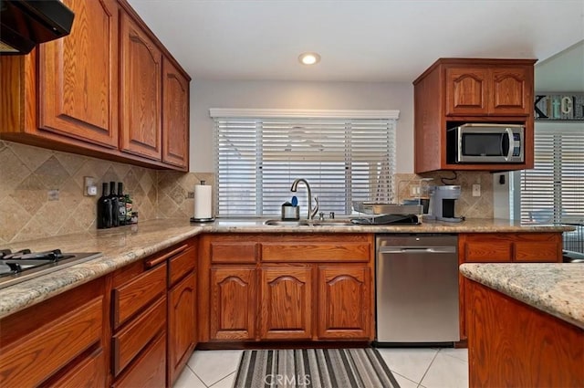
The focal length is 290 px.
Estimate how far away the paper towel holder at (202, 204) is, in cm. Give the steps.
Opposite edges: (202, 180), (202, 222)
True size ≈ 34.4 cm
Size in the image = 222 - 180 = 42 px
Depth = focal length * true size / size in the image = 290 * 34.4 / 42 = 237.5 cm
